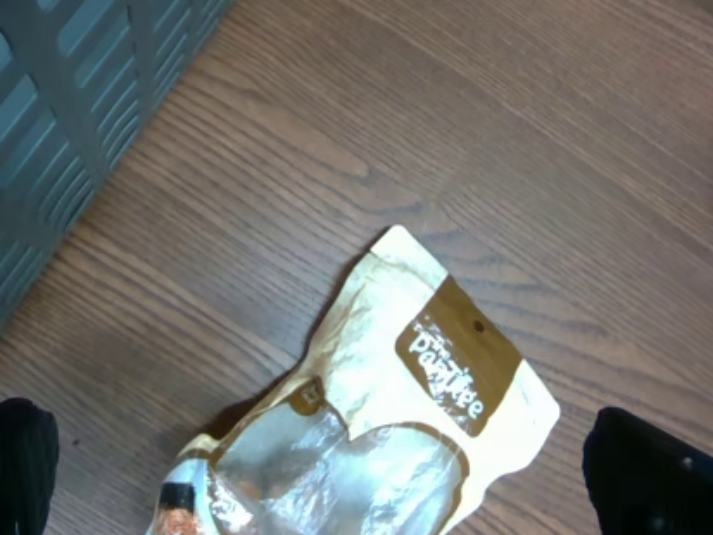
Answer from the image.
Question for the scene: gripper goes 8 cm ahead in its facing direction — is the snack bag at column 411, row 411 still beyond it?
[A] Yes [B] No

[A]

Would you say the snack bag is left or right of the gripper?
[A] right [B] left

[A]

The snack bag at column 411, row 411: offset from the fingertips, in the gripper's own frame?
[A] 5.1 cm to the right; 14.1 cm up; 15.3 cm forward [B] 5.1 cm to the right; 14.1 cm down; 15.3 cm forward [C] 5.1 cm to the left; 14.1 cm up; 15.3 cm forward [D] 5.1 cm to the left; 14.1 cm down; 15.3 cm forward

[B]

